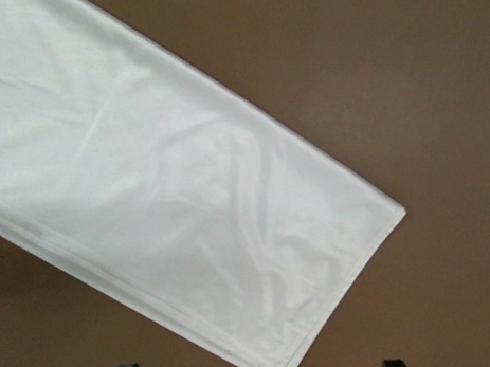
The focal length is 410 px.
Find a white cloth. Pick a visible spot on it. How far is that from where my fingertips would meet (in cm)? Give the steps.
Where the fingertips would meet: at (263, 366), depth ≈ 16.4 cm
White cloth: at (101, 152), depth ≈ 58.8 cm
Ahead = object depth - fingertip depth = 58.8 - 16.4 = 42.4 cm
Right of the fingertips ≈ -26.2 cm
Down from the fingertips ≈ -15.3 cm
Straight-line distance = √(ahead² + right² + down²) = √(42.4² + (-26.2)² + (-15.3)²) = 52.1 cm
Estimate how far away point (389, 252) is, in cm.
63.0
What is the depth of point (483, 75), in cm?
59.4
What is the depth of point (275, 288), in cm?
62.8
